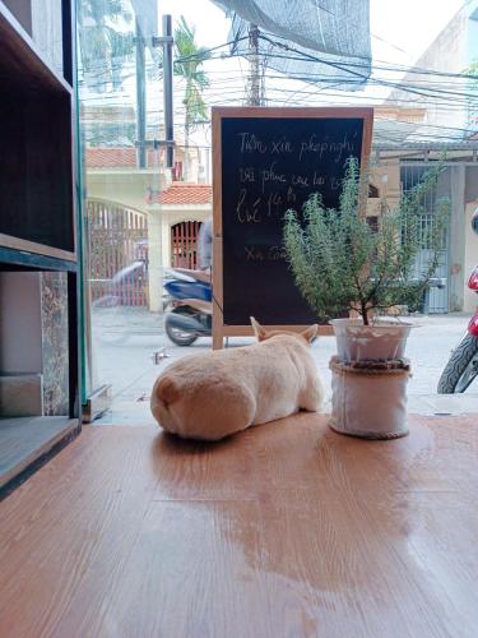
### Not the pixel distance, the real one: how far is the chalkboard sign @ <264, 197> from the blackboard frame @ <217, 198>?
Measured point to point, the chalkboard sign @ <264, 197> and the blackboard frame @ <217, 198> are 0.18m apart.

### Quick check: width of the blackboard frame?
Measured across, the blackboard frame comes to 0.55m.

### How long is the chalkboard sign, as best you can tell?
The longest side of the chalkboard sign is approximately 0.93m.

